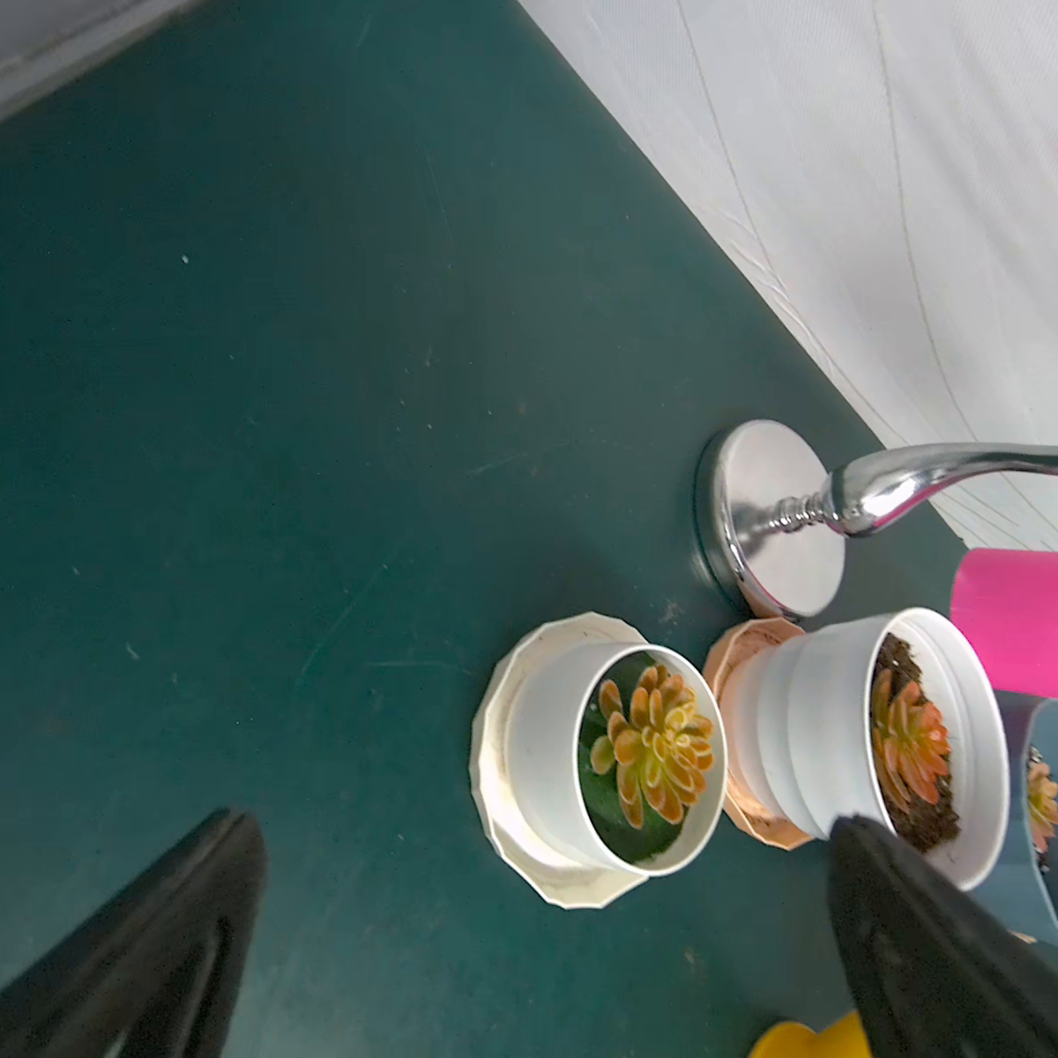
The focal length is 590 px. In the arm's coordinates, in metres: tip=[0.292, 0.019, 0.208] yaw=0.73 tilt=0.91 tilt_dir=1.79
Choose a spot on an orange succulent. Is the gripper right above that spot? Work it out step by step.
Orange succulent: at (657, 736)
Where the gripper would land: (301, 757)
Gap right in the image ≈ 0.126 m
Gap up in the image ≈ 0.008 m
Image right, in the arm's axes = (cos(yaw), sin(yaw)) = (cos(0.73), sin(0.73)) = (0.745, 0.667)
Image up, in the arm's axes = (-sin(yaw), cos(yaw)) = (-0.667, 0.745)
Move = gap right × image right + gap up × image up = 0.126 × (0.745, 0.667) + 0.008 × (-0.667, 0.745) = (0.089, 0.090) m
Goal = tip + move = (0.292, 0.019) + (0.089, 0.090) = (0.381, 0.109) m
Length of the move = √(0.089² + 0.090²) = 0.127 m
Lined up (within 0.02 m)? 0.127 ≥ 0.02, so no
